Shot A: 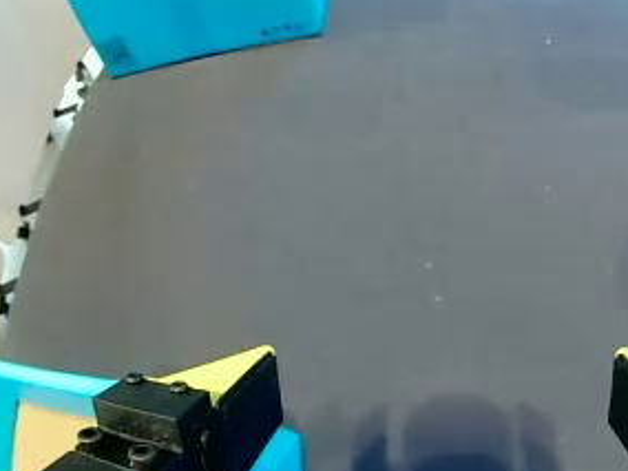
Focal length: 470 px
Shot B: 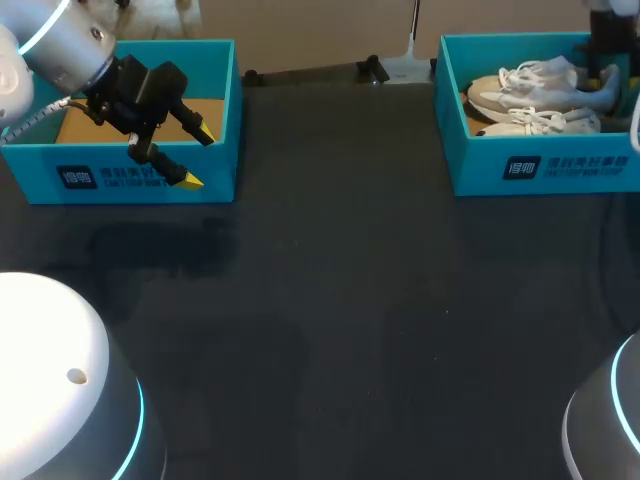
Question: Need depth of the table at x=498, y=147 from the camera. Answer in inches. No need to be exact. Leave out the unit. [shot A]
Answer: 14

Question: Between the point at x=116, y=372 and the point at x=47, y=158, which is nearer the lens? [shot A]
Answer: point at x=116, y=372

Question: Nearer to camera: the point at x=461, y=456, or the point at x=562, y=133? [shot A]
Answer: point at x=461, y=456

